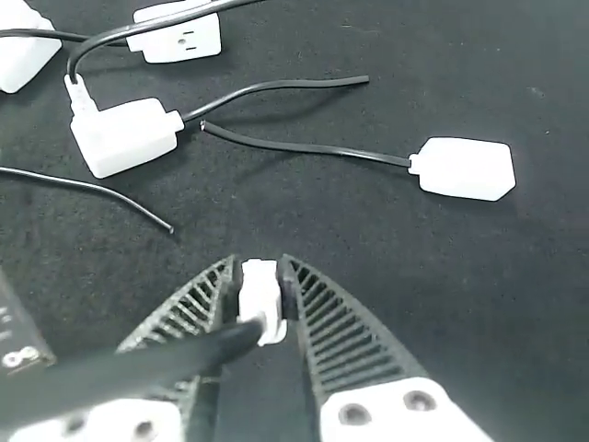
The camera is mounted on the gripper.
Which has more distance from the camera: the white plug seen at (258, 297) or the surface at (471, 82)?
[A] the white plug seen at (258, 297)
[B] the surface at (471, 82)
B
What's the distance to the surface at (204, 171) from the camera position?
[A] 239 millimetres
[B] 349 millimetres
A
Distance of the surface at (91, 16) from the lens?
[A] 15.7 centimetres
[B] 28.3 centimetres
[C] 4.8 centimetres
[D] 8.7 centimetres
B
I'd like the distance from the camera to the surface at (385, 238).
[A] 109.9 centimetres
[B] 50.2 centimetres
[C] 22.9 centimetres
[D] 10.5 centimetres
C
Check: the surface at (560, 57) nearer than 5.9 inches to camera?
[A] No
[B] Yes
A
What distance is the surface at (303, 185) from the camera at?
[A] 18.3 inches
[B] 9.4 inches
B
